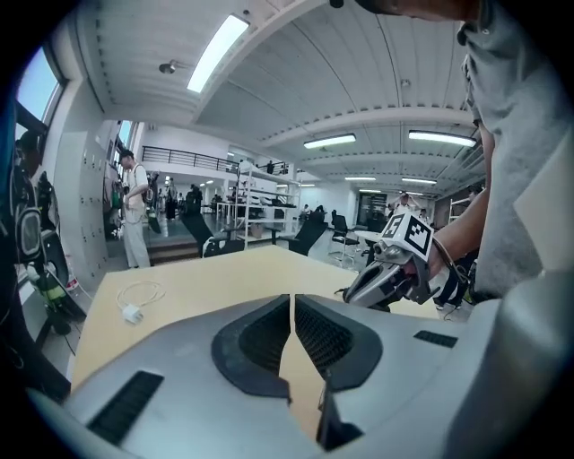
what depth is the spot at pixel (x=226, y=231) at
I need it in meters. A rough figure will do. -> 2.0 meters
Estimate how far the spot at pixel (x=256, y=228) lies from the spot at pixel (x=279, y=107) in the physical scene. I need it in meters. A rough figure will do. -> 2.8 meters
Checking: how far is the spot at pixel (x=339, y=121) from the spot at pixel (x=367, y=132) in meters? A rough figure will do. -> 0.8 meters
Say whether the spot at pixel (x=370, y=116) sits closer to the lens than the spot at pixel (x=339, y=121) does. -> yes
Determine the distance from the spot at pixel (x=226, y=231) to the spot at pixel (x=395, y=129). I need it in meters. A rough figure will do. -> 3.7 meters
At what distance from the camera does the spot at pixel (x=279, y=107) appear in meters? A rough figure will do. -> 2.0 meters
